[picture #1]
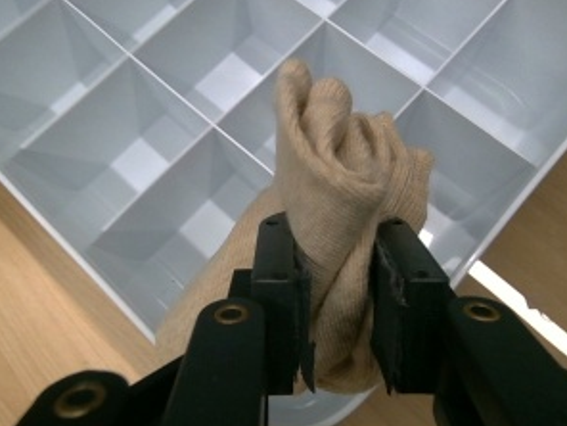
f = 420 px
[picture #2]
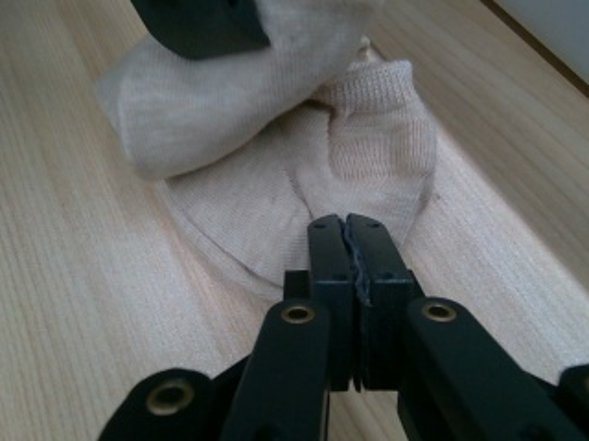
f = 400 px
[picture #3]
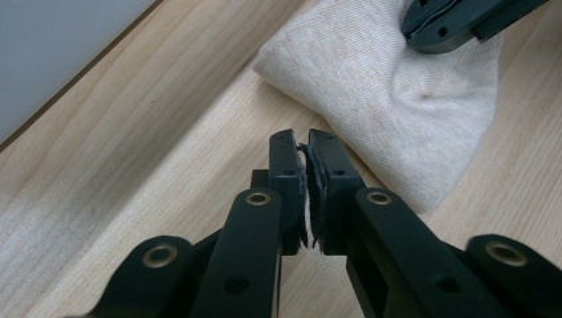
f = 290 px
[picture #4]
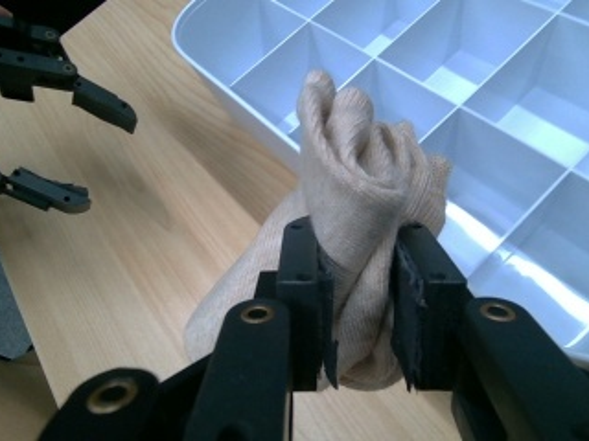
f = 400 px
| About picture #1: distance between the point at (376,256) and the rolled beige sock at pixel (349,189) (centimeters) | 1.8 |
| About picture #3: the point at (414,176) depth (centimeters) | 10.1 |
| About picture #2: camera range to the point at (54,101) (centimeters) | 14.8 |
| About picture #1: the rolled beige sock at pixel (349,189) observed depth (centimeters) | 8.1 |
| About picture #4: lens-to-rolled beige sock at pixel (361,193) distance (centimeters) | 8.2 |
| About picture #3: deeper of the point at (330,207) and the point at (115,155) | point at (115,155) |
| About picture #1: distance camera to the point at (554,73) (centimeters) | 21.9 |
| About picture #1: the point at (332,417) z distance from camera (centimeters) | 13.6 |
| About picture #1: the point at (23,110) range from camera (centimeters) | 25.6 |
